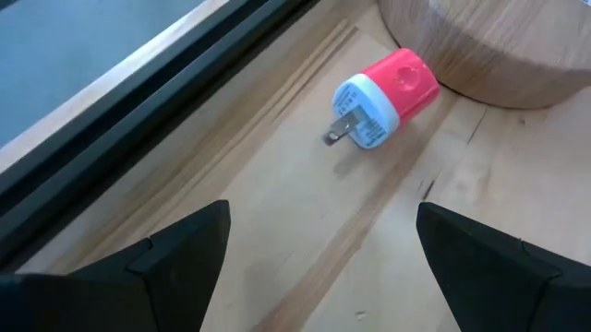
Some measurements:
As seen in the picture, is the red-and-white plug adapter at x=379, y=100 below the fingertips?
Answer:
no
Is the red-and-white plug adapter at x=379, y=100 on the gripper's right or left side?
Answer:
right
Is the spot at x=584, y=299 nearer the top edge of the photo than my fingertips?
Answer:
no
